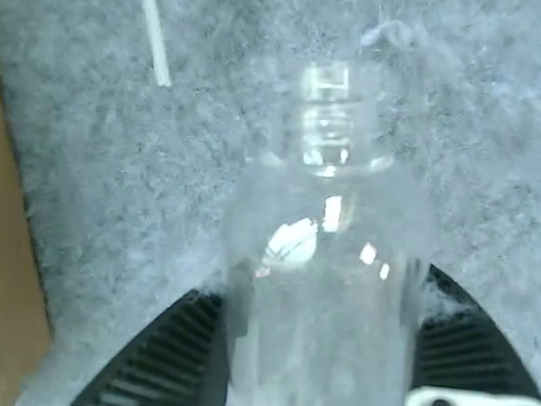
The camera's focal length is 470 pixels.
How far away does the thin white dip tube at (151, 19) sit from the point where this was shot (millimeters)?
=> It's 141 millimeters away.
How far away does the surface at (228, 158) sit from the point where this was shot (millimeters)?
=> It's 158 millimeters away.
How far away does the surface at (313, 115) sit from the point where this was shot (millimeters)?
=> It's 142 millimeters away.
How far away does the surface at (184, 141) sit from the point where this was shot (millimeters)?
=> It's 157 millimeters away.
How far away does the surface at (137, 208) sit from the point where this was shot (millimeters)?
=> It's 170 millimeters away.
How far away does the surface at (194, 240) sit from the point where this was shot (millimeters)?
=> It's 174 millimeters away.
